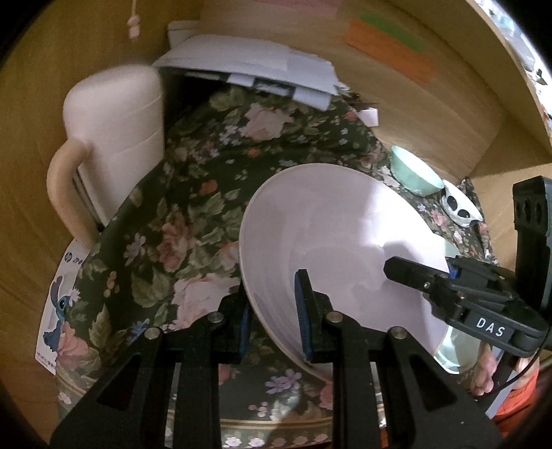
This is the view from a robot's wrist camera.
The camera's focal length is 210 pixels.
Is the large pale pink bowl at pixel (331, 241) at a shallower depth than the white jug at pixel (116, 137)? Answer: No.
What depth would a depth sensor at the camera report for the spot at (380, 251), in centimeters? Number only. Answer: 17.0
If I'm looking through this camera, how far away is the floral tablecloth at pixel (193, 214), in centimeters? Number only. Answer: 20.8
